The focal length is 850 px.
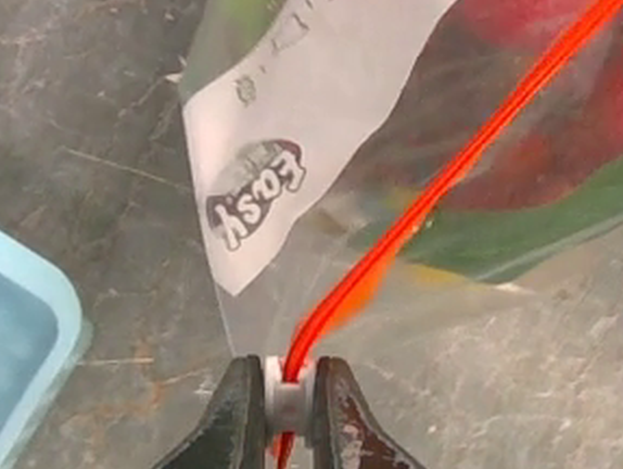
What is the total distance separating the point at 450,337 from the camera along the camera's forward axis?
35.1cm

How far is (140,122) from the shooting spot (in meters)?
0.35

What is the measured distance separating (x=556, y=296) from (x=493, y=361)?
0.127ft

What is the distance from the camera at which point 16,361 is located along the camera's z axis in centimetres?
33.1

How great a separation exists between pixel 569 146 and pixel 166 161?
0.20m

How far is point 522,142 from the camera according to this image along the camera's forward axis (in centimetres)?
17.0

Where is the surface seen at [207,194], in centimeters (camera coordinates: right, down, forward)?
(-2.3, -0.9, 19.1)

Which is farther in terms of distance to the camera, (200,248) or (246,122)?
(200,248)

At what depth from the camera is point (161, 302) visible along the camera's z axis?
34.1 centimetres

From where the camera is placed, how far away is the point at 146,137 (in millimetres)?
349

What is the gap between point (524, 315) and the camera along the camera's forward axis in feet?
1.16

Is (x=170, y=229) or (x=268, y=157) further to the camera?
(x=170, y=229)

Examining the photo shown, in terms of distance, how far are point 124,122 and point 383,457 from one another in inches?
10.82

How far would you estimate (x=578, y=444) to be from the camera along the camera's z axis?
0.35 m

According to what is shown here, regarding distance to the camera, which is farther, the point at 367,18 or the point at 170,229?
the point at 170,229

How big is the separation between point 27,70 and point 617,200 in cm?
24.9

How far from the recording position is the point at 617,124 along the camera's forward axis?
0.601 feet

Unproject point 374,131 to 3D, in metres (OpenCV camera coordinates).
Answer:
(0.012, -0.019, 0.160)

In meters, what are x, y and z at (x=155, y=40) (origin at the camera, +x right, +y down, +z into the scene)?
(-0.065, -0.081, 0.354)

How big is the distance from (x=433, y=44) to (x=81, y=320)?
0.15 meters

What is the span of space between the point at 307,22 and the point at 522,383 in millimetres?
218
